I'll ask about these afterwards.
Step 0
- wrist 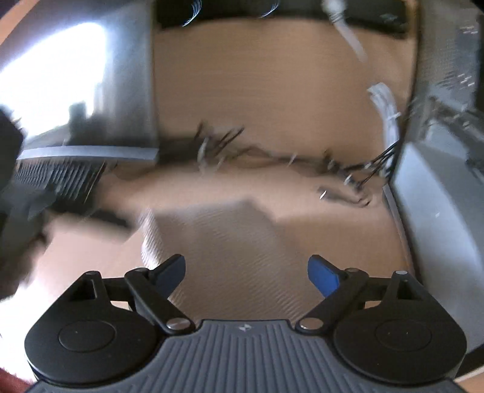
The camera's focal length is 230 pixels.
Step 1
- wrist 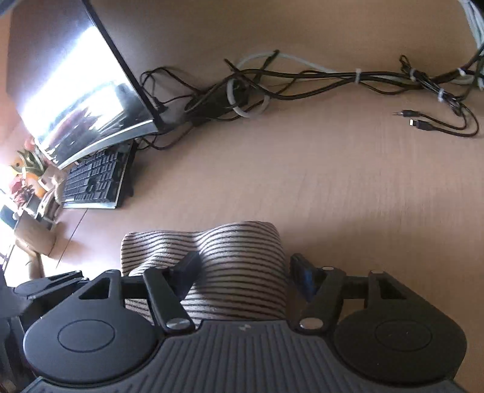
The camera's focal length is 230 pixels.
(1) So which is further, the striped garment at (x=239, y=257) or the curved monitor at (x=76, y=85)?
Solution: the curved monitor
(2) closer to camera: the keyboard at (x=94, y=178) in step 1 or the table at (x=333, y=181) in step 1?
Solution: the table
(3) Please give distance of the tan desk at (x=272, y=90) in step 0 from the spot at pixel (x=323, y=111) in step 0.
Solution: 10.4 centimetres
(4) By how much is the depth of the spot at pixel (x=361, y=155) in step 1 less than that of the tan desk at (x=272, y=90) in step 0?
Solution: 19.2 centimetres
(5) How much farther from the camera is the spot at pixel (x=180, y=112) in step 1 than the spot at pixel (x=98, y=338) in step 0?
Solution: 38.1 centimetres
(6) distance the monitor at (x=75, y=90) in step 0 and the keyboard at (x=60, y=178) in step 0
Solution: 19.7 centimetres
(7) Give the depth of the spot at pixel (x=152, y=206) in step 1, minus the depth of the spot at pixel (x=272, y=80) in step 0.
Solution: -6.8 centimetres
